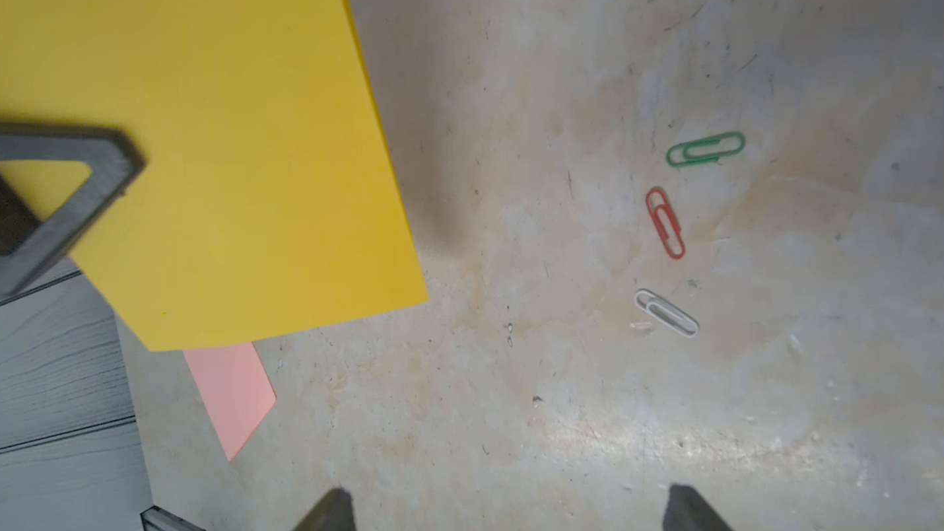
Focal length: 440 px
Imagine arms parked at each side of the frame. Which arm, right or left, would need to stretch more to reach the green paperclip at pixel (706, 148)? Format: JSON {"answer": "left"}
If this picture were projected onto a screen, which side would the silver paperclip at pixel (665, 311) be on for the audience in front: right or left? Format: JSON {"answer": "right"}
